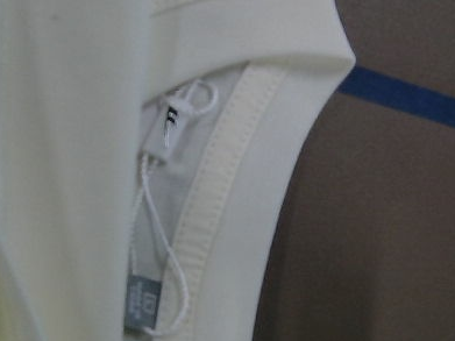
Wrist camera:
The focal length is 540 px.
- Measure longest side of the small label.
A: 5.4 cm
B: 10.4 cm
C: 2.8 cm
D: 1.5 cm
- D
